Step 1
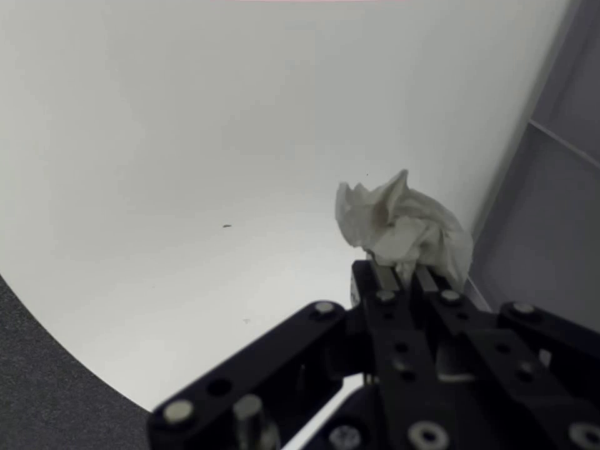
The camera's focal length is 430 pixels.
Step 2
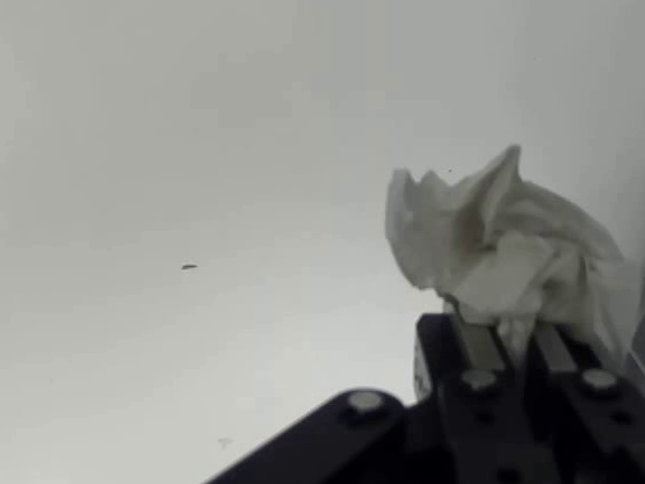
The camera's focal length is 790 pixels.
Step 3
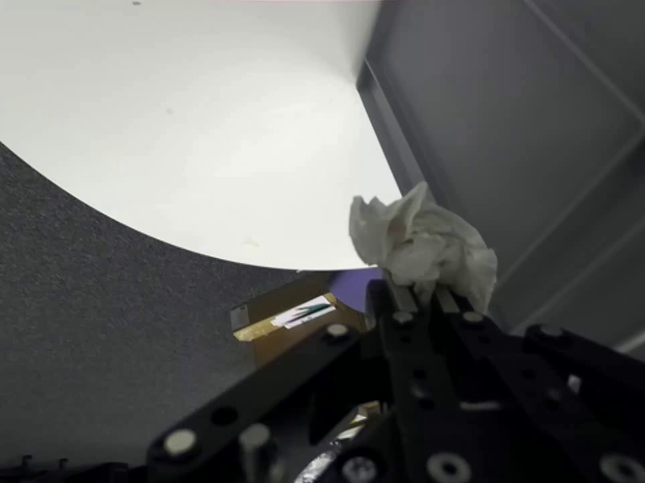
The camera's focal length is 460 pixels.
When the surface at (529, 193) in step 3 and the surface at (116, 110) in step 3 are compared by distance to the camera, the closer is the surface at (529, 193) in step 3.
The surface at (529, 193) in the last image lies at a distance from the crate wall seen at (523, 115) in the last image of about 0.053 metres.
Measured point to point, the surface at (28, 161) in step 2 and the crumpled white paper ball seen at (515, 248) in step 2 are 0.273 metres apart.
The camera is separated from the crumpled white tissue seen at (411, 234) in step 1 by 0.152 metres.
